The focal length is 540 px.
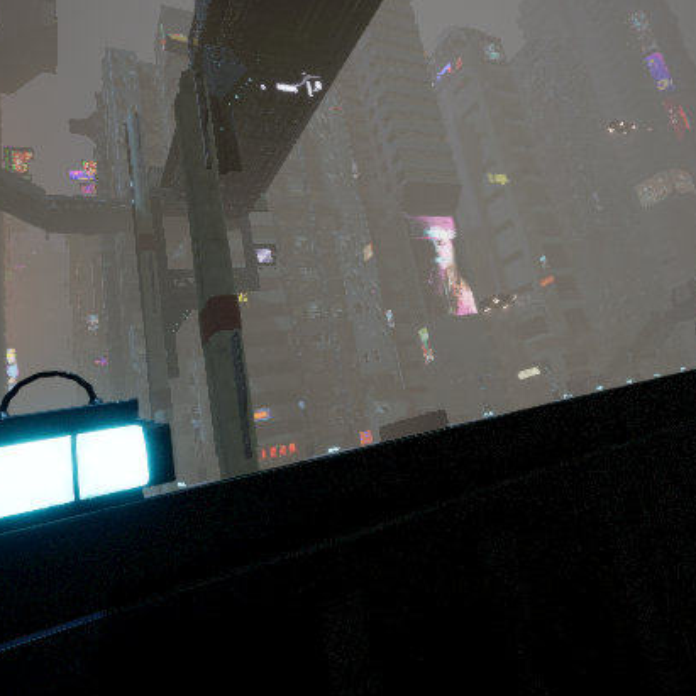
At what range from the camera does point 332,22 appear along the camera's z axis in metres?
19.1

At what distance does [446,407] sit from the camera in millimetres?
65806

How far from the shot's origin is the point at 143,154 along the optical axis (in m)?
33.1

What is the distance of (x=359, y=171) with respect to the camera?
73.7 m

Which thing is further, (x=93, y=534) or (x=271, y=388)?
(x=271, y=388)

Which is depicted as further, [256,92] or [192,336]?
[192,336]

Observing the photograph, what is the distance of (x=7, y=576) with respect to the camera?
2.23 m

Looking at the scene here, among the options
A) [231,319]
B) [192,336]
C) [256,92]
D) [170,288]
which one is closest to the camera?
[231,319]

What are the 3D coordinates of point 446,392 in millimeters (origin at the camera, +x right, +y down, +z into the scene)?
(12322, 5043, 66449)

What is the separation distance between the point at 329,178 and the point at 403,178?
979cm

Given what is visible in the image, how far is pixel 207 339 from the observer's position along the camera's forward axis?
17.4 m

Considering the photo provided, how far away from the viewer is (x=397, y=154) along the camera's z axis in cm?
6987

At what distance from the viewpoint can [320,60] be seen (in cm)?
2099

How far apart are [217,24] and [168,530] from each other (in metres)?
21.7

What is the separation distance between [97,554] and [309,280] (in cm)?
6257

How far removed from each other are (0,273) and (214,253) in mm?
56114

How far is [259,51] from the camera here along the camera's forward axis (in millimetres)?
20082

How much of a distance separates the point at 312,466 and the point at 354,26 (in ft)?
68.9

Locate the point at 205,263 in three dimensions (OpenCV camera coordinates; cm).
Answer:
(-424, -269, 1693)

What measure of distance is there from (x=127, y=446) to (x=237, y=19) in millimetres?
20306

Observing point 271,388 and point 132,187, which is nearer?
point 132,187

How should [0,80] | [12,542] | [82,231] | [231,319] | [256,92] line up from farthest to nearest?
[0,80] → [82,231] → [256,92] → [231,319] → [12,542]

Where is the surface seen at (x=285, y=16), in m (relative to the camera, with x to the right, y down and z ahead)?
(-2.22, -11.95, 18.47)
